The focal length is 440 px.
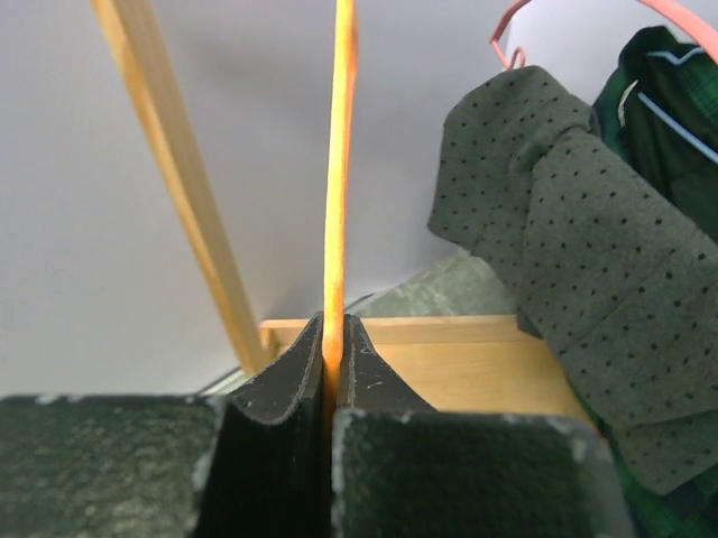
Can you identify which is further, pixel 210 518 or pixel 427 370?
pixel 427 370

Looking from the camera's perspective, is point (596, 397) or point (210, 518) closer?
point (210, 518)

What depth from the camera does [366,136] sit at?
580mm

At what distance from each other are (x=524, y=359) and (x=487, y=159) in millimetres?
338

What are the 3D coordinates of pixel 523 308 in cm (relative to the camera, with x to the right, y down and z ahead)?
(16.4, 3.7, 43.4)

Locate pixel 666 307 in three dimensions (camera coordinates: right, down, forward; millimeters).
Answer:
(209, 24, 293)

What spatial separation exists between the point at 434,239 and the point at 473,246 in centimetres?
30.5

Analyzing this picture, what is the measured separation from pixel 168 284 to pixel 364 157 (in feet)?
0.987

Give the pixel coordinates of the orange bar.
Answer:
(340,168)

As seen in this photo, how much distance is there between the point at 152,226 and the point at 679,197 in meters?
0.520

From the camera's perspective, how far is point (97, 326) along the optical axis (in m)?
0.486

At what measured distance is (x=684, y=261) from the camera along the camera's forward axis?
0.279m

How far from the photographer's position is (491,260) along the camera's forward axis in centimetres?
48.2

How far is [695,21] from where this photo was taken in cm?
25.1

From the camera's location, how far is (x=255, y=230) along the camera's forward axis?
564 mm

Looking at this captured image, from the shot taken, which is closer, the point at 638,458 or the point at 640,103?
the point at 638,458

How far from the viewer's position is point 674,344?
0.295 meters

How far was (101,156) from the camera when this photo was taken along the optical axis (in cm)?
39.0
